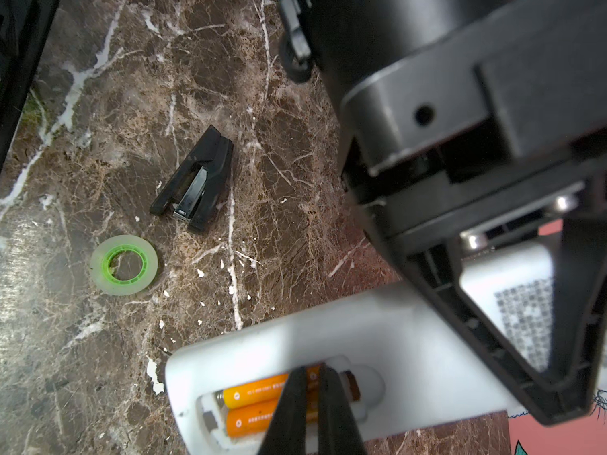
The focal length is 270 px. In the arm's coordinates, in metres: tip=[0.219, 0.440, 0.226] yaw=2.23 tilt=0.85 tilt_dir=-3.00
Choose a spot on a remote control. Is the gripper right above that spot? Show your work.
Remote control: pixel (261, 339)
Spot straight below the gripper: (203, 332)
Offset right in the picture ≈ -0.013 m, ignoring height (the point only appears right of the landing spot because of the viewpoint)
Offset up in the picture ≈ 0.014 m, ignoring height (the point only appears below the landing spot because of the viewpoint)
Picture right, in the arm's axes = (cos(yaw), sin(yaw)) = (cos(2.23), sin(2.23)) = (-0.612, 0.790)
Picture up, in the arm's axes = (-sin(yaw), cos(yaw)) = (-0.790, -0.612)
Move = offset right * picture right + offset up * picture up = -0.013 * (-0.612, 0.790) + 0.014 * (-0.790, -0.612) = (-0.003, -0.019) m
Target = tip + move = (0.219, 0.440) + (-0.003, -0.019) = (0.216, 0.421) m
Distance to move = sqrt((-0.003)^2 + (-0.019)^2) = 0.019 m
Lined up (within 0.02 m)? 0.019 < 0.02, so yes
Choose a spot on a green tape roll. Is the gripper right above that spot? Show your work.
Green tape roll: pixel (123, 265)
Spot straight below the gripper: (203, 332)
Offset right in the picture ≈ -0.074 m
Offset up in the picture ≈ 0.059 m
Picture right, in the arm's axes = (cos(yaw), sin(yaw)) = (cos(2.23), sin(2.23)) = (-0.612, 0.790)
Picture up, in the arm's axes = (-sin(yaw), cos(yaw)) = (-0.790, -0.612)
Move = offset right * picture right + offset up * picture up = -0.074 * (-0.612, 0.790) + 0.059 * (-0.790, -0.612) = (-0.001, -0.095) m
Target = tip + move = (0.219, 0.440) + (-0.001, -0.095) = (0.218, 0.345) m
Distance to move = sqrt((-0.001)^2 + (-0.095)^2) = 0.095 m
Lined up (within 0.02 m)? 0.095 >= 0.02, so no
